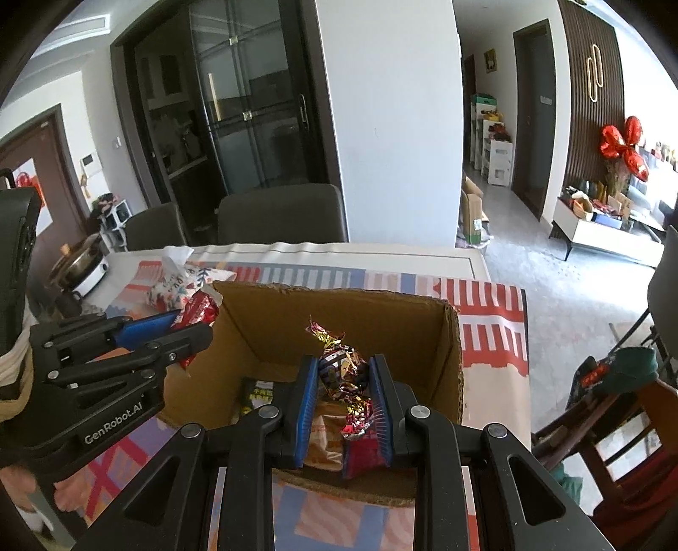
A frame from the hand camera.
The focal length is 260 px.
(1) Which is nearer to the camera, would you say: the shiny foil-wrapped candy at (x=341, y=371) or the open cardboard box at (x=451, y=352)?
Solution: the shiny foil-wrapped candy
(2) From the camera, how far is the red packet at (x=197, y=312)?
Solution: approx. 14.8 centimetres
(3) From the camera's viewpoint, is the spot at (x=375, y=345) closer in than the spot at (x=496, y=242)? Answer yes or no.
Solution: yes
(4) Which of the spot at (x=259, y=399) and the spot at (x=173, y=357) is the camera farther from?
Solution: the spot at (x=259, y=399)
